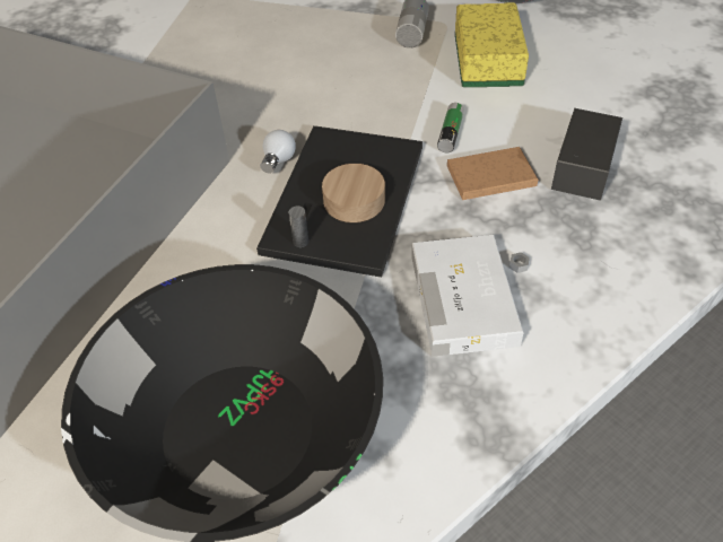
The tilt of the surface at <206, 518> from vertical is 39 degrees.
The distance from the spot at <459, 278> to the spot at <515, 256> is 5.3 centimetres.
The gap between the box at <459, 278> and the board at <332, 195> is 1.7 centimetres.
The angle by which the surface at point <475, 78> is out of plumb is 2 degrees.
